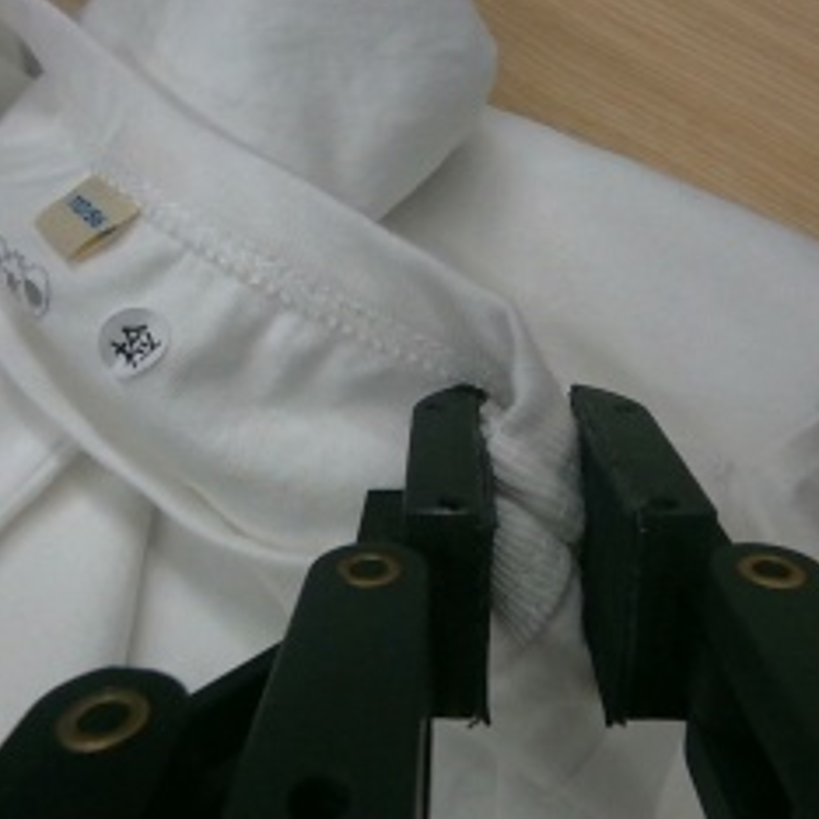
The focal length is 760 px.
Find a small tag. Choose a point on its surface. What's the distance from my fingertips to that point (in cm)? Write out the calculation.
Where the fingertips would meet: pixel (517, 442), depth ~ 11.2 cm
Small tag: pixel (96, 215), depth ~ 11.0 cm
Forward = object depth - fingertip depth = 11.0 - 11.2 = -0.2 cm
Right of the fingertips ~ -6.1 cm
Down from the fingertips ~ -3.3 cm
Straight-line distance = sqrt(forward**2 + right**2 + down**2) = sqrt((-0.2)**2 + (-6.1)**2 + (-3.3)**2) = 6.9 cm
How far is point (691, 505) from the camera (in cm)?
7.5
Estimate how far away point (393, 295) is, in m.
0.102
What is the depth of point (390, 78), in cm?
12.1
